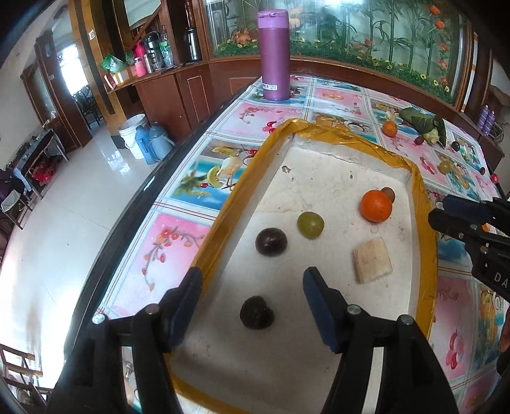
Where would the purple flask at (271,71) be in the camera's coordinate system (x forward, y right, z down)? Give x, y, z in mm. [320, 41, -308]
